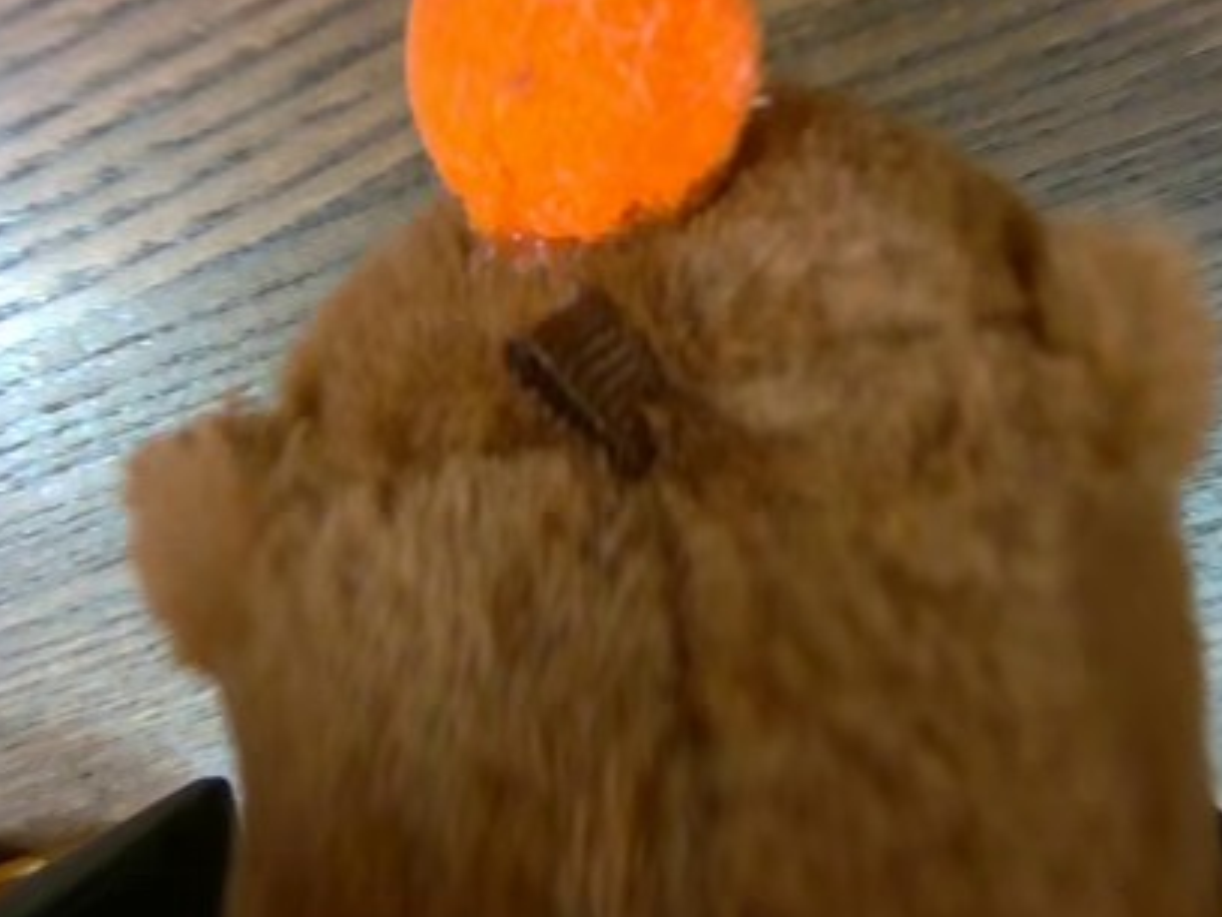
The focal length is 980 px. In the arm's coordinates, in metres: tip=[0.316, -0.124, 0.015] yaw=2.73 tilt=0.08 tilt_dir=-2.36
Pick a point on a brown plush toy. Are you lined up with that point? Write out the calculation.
Brown plush toy: pixel (663, 579)
Going straight down, the gripper lands at: (685, 673)
Offset right in the image ≈ -0.002 m
Offset up in the image ≈ 0.032 m
Image right, in the arm's axes = (cos(yaw), sin(yaw)) = (cos(2.73), sin(2.73)) = (-0.916, 0.400)
Image up, in the arm's axes = (-sin(yaw), cos(yaw)) = (-0.400, -0.916)
Move = offset right × image right + offset up × image up = -0.002 × (-0.916, 0.400) + 0.032 × (-0.400, -0.916) = (-0.011, -0.030) m
Target = tip + move = (0.316, -0.124) + (-0.011, -0.030) = (0.305, -0.154) m
Length of the move = √((-0.011)² + (-0.030)²) = 0.032 m
Lined up (within 0.02 m)? 0.032 ≥ 0.02, so no
